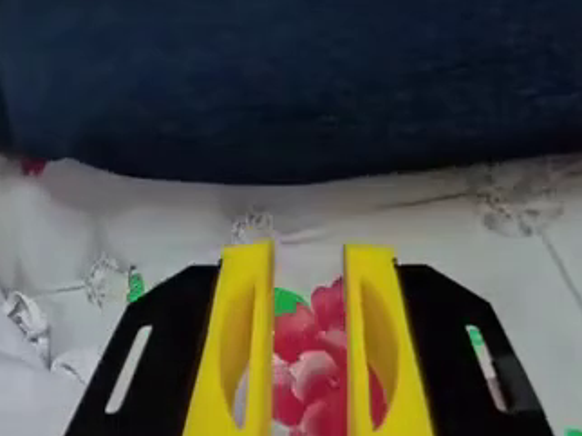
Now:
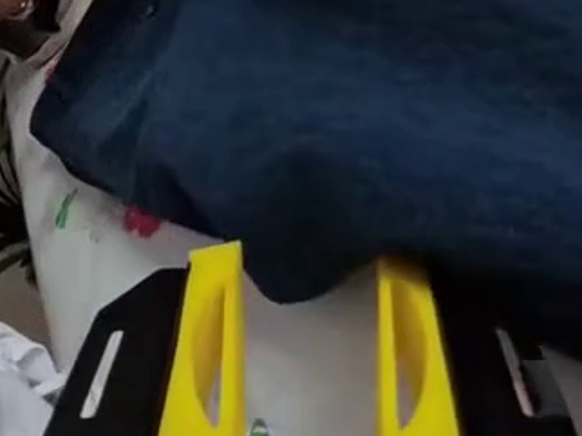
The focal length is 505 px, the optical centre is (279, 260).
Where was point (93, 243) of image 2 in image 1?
[6, 199]
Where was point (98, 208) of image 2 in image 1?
[2, 169]
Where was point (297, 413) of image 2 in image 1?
[153, 251]
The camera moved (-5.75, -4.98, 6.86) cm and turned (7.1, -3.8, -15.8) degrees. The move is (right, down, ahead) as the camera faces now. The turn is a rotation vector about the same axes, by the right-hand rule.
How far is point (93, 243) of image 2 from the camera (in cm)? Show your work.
Same point in image 1: (6, 199)
Lens distortion: too large to triangulate
Depth by eye ≈ 35.7 cm
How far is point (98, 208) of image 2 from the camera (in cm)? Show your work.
Same point in image 1: (2, 169)
Lens distortion: too large to triangulate
Depth by eye ≈ 36.9 cm
